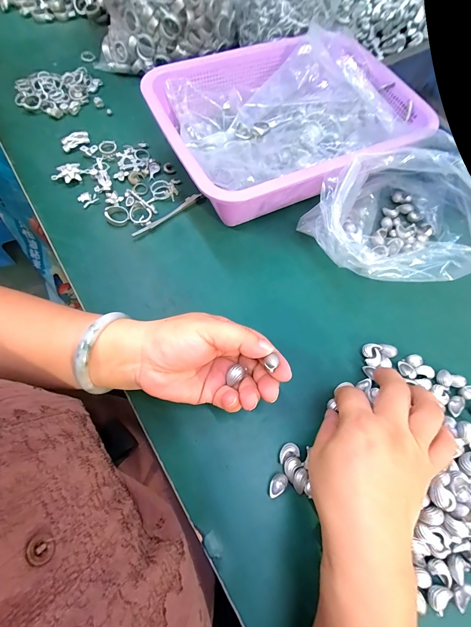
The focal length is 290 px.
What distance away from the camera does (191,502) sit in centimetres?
24.6

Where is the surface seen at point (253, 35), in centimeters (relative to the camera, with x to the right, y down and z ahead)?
(2.7, -41.6, 43.9)

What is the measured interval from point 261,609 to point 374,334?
0.259 m

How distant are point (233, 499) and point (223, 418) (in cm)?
6.6

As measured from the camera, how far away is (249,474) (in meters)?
0.258

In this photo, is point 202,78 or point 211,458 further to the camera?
point 202,78

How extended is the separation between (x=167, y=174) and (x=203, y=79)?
12.3 cm

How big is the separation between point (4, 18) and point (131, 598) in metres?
0.820

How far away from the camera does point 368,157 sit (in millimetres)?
297

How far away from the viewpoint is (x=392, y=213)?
0.375 m

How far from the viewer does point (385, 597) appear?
0.165 meters

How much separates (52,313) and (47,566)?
0.551 feet

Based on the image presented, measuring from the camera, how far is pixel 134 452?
0.899ft

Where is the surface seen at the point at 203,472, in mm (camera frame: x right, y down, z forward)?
(-28, 139, 257)

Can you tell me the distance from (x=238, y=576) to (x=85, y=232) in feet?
1.206

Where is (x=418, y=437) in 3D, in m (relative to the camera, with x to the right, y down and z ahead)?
(0.129, 0.087, 0.206)

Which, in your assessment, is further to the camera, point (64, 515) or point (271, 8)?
point (271, 8)

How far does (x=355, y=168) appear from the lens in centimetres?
29.2

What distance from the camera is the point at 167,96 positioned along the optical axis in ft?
1.171

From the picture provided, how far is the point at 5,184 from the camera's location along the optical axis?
67.7 cm

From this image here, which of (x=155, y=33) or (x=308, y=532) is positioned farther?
(x=155, y=33)

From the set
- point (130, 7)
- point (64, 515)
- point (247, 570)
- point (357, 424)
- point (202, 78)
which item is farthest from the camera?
point (130, 7)

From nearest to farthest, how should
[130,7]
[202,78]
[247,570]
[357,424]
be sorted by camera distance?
1. [357,424]
2. [247,570]
3. [202,78]
4. [130,7]
